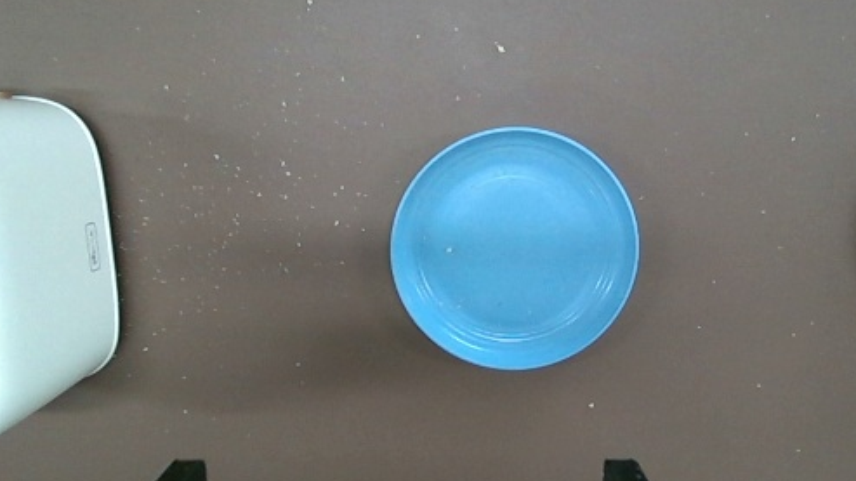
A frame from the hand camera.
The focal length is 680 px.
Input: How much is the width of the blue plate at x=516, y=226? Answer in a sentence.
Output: To fit around the blue plate at x=516, y=226, the fingers should spread 198 mm.
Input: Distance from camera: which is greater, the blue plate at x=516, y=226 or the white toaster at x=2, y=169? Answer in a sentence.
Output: Between the white toaster at x=2, y=169 and the blue plate at x=516, y=226, the one that lies farther from the camera is the blue plate.
